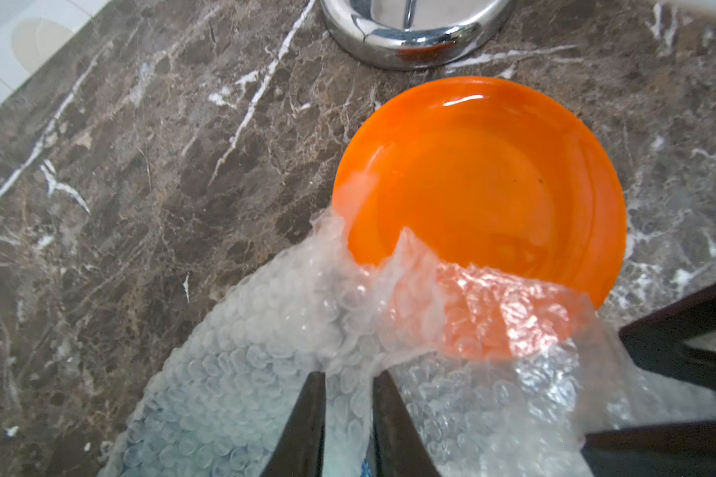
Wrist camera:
* **grip width for the orange plate:** 0.103 meters
* **the orange plate depth:** 0.167 meters
